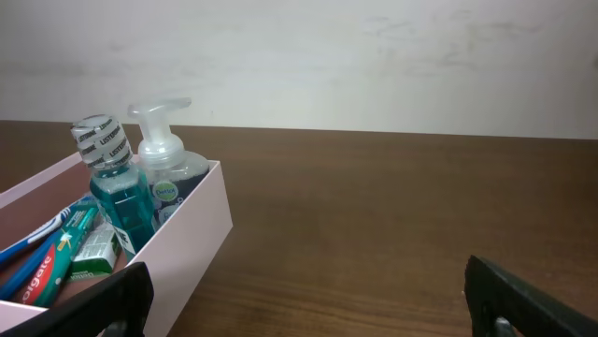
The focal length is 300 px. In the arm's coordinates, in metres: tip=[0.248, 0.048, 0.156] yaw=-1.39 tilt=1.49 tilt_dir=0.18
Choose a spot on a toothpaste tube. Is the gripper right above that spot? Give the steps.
Toothpaste tube: pixel (42, 288)
Where the gripper would land: below the image
Error right in the image ≈ -0.236 m
Error up in the image ≈ 0.116 m
Image right, in the arm's axes = (cos(yaw), sin(yaw)) = (cos(-1.39), sin(-1.39)) = (0.180, -0.984)
Image up, in the arm's axes = (-sin(yaw), cos(yaw)) = (0.984, 0.180)
Move = error right × image right + error up × image up = -0.236 × (0.180, -0.984) + 0.116 × (0.984, 0.180) = (0.072, 0.253) m
New position = tip + move = (0.248, 0.048) + (0.072, 0.253) = (0.320, 0.301) m
Distance to move = √(0.072² + 0.253²) = 0.263 m
Lined up (within 0.02 m)? 0.263 ≥ 0.02, so no
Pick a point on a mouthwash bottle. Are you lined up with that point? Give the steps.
Mouthwash bottle: pixel (119, 188)
Where the gripper would land: below the image
Error right in the image ≈ -0.128 m
Error up in the image ≈ 0.115 m
Image right, in the arm's axes = (cos(yaw), sin(yaw)) = (cos(-1.39), sin(-1.39)) = (0.180, -0.984)
Image up, in the arm's axes = (-sin(yaw), cos(yaw)) = (0.984, 0.180)
Move = error right × image right + error up × image up = -0.128 × (0.180, -0.984) + 0.115 × (0.984, 0.180) = (0.090, 0.147) m
New position = tip + move = (0.248, 0.048) + (0.090, 0.147) = (0.338, 0.195) m
Distance to move = √(0.090² + 0.147²) = 0.172 m
Lined up (within 0.02 m)? 0.172 ≥ 0.02, so no
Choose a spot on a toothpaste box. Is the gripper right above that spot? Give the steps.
Toothpaste box: pixel (94, 260)
Where the gripper would land: below the image
Error right in the image ≈ -0.207 m
Error up in the image ≈ 0.150 m
Image right, in the arm's axes = (cos(yaw), sin(yaw)) = (cos(-1.39), sin(-1.39)) = (0.180, -0.984)
Image up, in the arm's axes = (-sin(yaw), cos(yaw)) = (0.984, 0.180)
Move = error right × image right + error up × image up = -0.207 × (0.180, -0.984) + 0.150 × (0.984, 0.180) = (0.110, 0.231) m
New position = tip + move = (0.248, 0.048) + (0.110, 0.231) = (0.358, 0.279) m
Distance to move = √(0.110² + 0.231²) = 0.256 m
Lined up (within 0.02 m)? 0.256 ≥ 0.02, so no
